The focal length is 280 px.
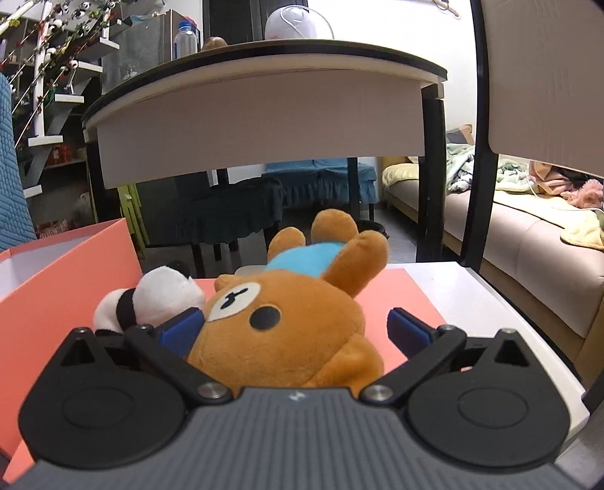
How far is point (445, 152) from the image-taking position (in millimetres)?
485

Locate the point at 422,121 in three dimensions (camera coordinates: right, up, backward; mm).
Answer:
(242, 233, -461)

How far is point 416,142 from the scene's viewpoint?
47.6 centimetres

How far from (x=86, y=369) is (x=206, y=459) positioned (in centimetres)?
4.2

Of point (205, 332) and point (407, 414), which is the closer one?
point (407, 414)

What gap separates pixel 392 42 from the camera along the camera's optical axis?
1.820 m

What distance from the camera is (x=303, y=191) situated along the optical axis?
72.09 inches

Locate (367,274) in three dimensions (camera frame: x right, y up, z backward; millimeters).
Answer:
(48, -20, -181)

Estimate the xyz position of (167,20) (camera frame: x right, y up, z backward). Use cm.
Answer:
(-86.3, 151.1, -129.9)

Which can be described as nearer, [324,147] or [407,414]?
[407,414]

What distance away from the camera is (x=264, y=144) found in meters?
0.473

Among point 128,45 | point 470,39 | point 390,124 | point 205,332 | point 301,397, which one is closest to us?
point 301,397

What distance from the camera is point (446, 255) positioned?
48.45 inches

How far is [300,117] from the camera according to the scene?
0.452 m

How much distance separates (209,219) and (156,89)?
79.7cm

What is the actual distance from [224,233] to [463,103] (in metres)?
2.294

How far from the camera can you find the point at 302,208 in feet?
6.897

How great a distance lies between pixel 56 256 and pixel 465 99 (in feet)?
9.201

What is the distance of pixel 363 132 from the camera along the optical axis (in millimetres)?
466

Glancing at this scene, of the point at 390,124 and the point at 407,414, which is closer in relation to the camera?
the point at 407,414

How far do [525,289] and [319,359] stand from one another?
0.836m

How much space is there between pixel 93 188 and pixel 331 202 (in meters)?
1.547

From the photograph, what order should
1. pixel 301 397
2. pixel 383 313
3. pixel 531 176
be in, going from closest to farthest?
1. pixel 301 397
2. pixel 383 313
3. pixel 531 176
